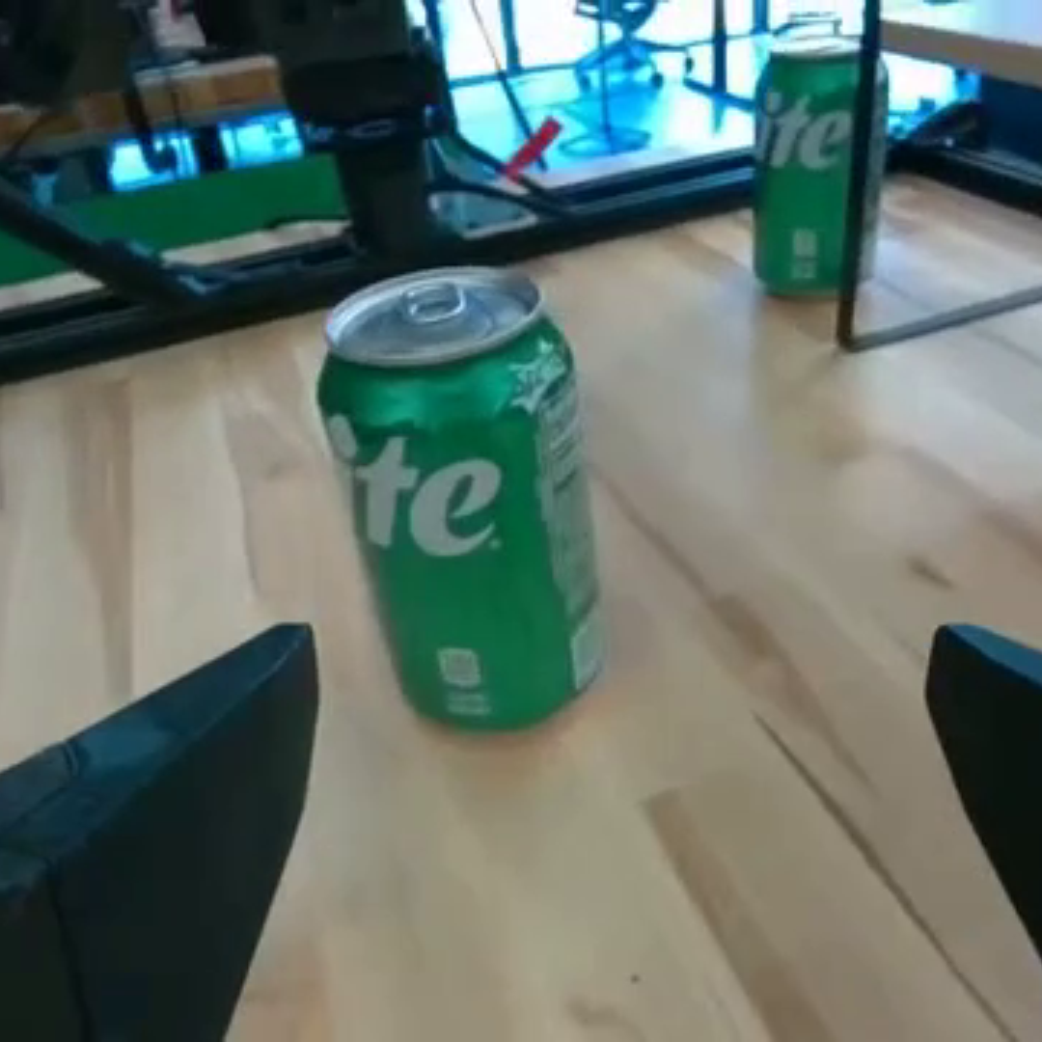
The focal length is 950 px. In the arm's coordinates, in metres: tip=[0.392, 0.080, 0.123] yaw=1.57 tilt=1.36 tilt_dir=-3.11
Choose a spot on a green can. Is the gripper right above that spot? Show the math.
Green can: at (452, 371)
Where the gripper would land: below the picture
Error right in the picture ~ -0.037 m
Error up in the picture ~ 0.116 m
Picture right, in the arm's axes = (cos(yaw), sin(yaw)) = (cos(1.57), sin(1.57)) = (0.001, 1.000)
Picture up, in the arm's axes = (-sin(yaw), cos(yaw)) = (-1.000, 0.001)
Move = error right * picture right + error up * picture up = -0.037 * (0.001, 1.000) + 0.116 * (-1.000, 0.001) = (-0.116, -0.037) m
Goal = tip + move = (0.392, 0.080) + (-0.116, -0.037) = (0.276, 0.043) m
Length of the move = sqrt((-0.116)**2 + (-0.037)**2) = 0.122 m
Lined up (within 0.02 m)? 0.122 >= 0.02, so no
